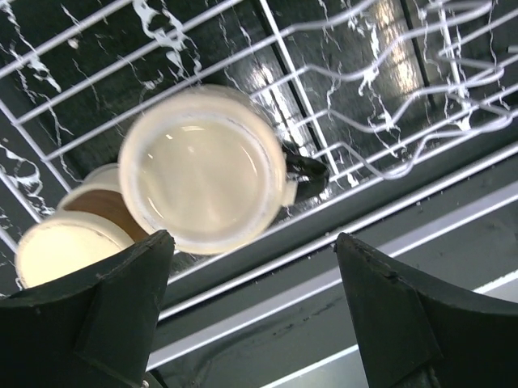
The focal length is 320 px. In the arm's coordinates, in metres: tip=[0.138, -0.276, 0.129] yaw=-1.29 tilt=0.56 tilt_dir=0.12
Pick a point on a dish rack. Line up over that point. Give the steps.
Dish rack: at (470, 113)
Spot straight below the gripper: (253, 225)
Gap right in the image ≈ 0.191 m
Gap up in the image ≈ 0.053 m
Image right, in the arm's axes = (cos(yaw), sin(yaw)) = (cos(-1.29), sin(-1.29)) = (0.277, -0.961)
Image up, in the arm's axes = (-sin(yaw), cos(yaw)) = (0.961, 0.277)
Move = gap right × image right + gap up × image up = 0.191 × (0.277, -0.961) + 0.053 × (0.961, 0.277) = (0.104, -0.169) m
Goal = tip + move = (0.138, -0.276) + (0.104, -0.169) = (0.242, -0.445) m
Length of the move = √(0.104² + (-0.169)²) = 0.198 m
Lined up before moving (within 0.02 m)? 0.198 ≥ 0.02, so no
